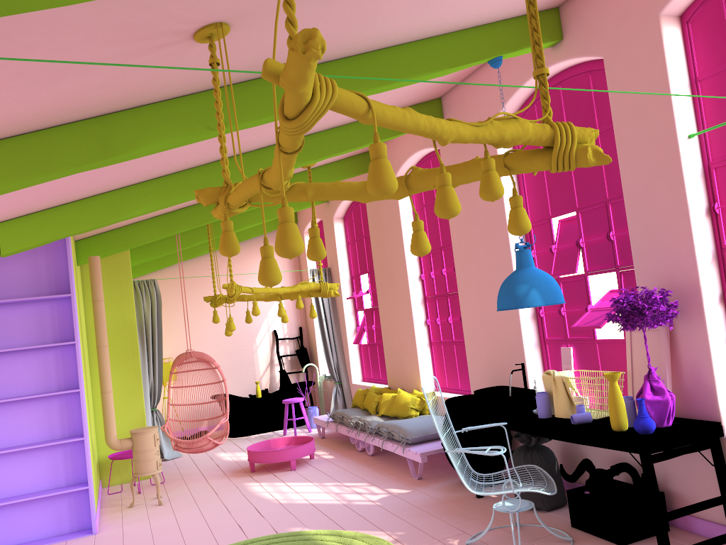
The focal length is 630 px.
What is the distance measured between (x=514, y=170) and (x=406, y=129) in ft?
2.48

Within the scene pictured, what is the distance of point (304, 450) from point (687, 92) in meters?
5.76

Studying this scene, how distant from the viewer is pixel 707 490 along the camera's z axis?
14.1ft

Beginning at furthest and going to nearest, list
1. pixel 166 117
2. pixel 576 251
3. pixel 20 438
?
pixel 20 438
pixel 576 251
pixel 166 117

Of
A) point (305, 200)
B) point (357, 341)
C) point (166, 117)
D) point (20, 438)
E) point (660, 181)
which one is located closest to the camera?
point (305, 200)

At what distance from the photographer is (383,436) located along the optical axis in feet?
24.2

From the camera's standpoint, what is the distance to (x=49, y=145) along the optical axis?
3.68 m

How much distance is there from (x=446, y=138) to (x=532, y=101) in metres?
0.59

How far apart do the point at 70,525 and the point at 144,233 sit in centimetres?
334

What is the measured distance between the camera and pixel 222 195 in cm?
309

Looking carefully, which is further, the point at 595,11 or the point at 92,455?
the point at 92,455

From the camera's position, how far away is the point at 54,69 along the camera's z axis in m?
3.01

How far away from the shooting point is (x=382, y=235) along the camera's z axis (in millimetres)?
8904

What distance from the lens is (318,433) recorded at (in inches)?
389

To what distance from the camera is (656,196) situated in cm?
446

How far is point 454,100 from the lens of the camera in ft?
22.4

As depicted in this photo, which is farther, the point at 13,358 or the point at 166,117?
the point at 13,358

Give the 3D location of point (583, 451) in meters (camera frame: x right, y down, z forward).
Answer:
(1.90, 1.48, 5.41)

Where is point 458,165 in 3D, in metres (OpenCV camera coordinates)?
(0.44, -0.52, 2.89)

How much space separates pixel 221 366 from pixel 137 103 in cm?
872

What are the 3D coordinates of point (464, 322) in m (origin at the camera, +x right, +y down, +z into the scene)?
(1.14, 0.48, 7.04)

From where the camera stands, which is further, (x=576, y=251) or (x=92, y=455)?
(x=92, y=455)

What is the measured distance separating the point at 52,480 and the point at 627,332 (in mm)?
5499
